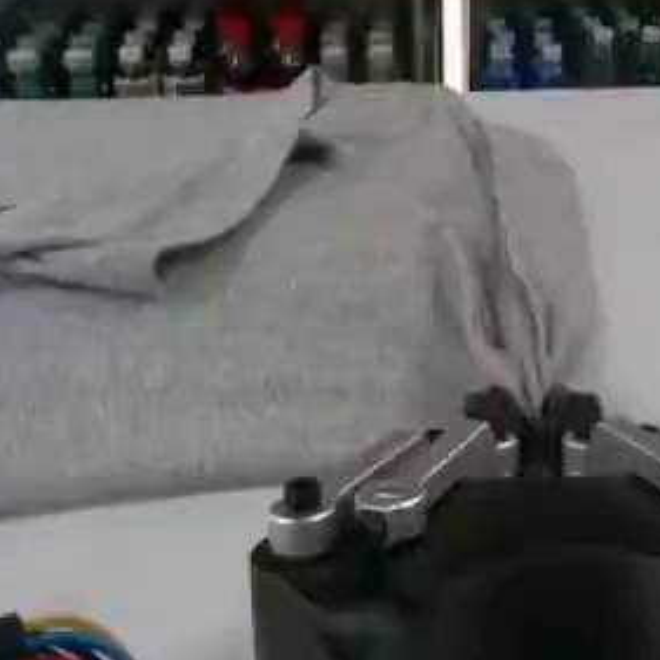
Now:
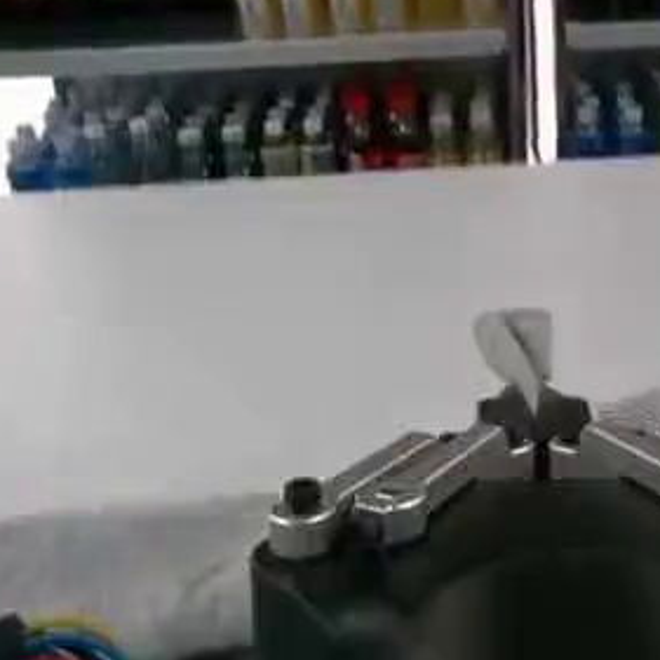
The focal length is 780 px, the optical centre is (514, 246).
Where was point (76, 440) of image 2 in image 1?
out of view
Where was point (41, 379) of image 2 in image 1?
out of view
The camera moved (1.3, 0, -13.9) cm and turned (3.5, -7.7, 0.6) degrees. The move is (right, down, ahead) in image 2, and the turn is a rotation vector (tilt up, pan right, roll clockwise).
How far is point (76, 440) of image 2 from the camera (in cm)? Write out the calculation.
Same point in image 1: out of view, so can't triangulate
Depth by eye: about 32.9 cm
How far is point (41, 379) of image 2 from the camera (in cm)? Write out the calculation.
Same point in image 1: out of view, so can't triangulate
Depth by eye: about 36.9 cm
